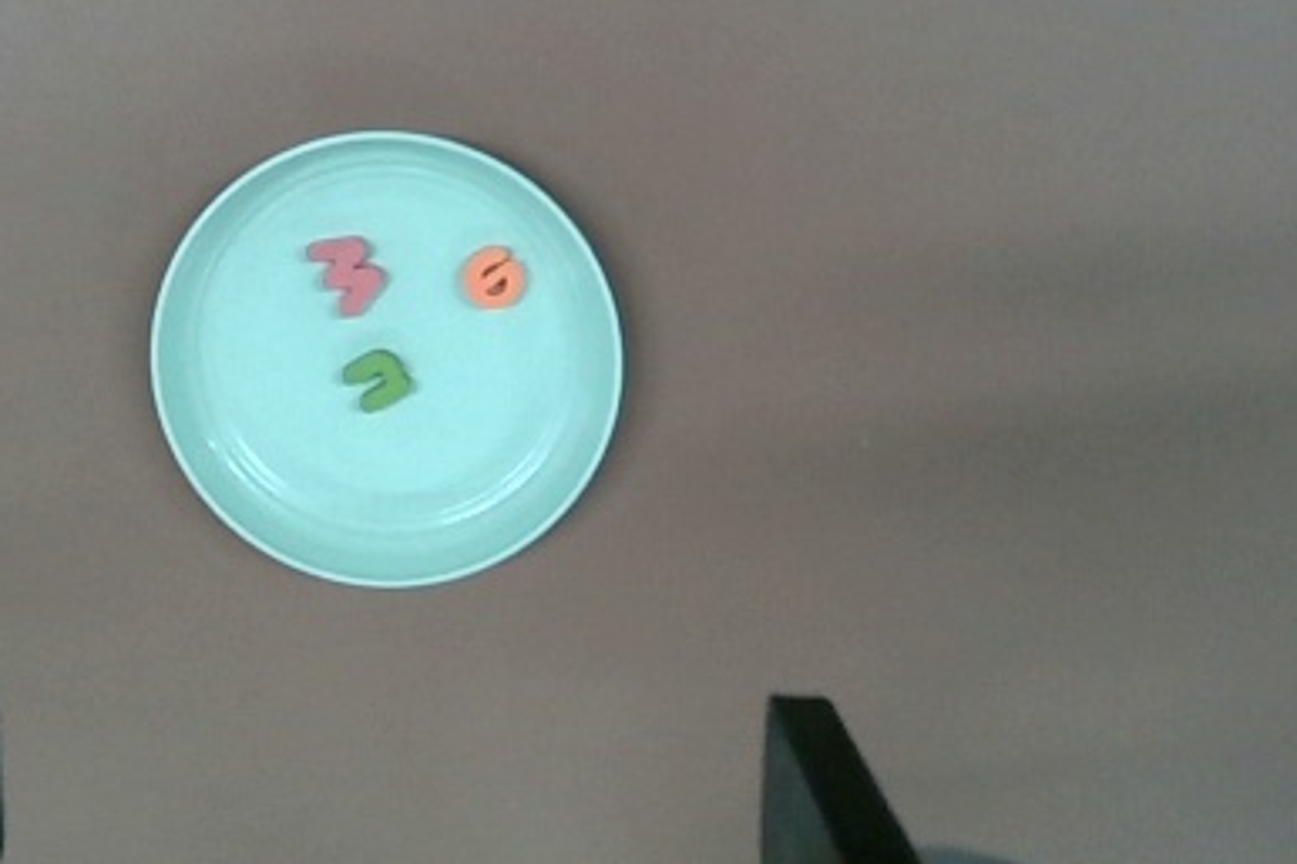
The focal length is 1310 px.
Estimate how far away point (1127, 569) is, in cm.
57.7
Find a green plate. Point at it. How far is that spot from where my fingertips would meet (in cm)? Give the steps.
Where the fingertips would meet: pixel (393, 724), depth ≈ 16.4 cm
Green plate: pixel (273, 452), depth ≈ 57.6 cm
Forward = object depth - fingertip depth = 57.6 - 16.4 = 41.2 cm
Right of the fingertips ≈ -8.0 cm
Down from the fingertips ≈ 2.9 cm
Total distance = √(forward² + right² + down²) = √(41.2² + (-8.0)² + 2.9²) = 42.1 cm
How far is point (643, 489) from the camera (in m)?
0.579
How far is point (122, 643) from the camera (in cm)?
60.4
